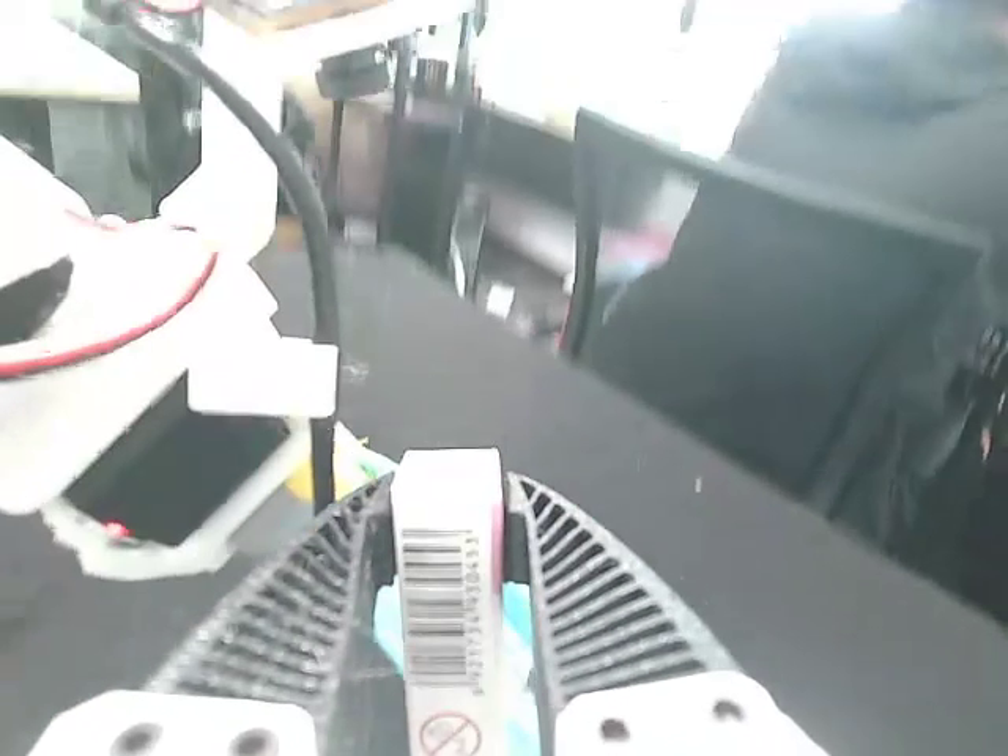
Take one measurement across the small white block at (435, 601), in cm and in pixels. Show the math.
Physical size ~ 1.7 cm
Endpoints: (400, 601), (501, 601)
Size in the image = 501 - 400 = 101 px
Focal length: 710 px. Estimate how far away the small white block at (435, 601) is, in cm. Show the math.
Depth = focal length * physical size / size in the image = 710 * 1.7 / 101 = 12.0 cm
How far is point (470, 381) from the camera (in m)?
0.558
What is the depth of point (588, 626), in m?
0.090
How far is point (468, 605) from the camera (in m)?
0.120
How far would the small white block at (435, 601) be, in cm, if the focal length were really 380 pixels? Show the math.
Depth = focal length * physical size / size in the image = 380 * 1.7 / 101 = 6.4 cm
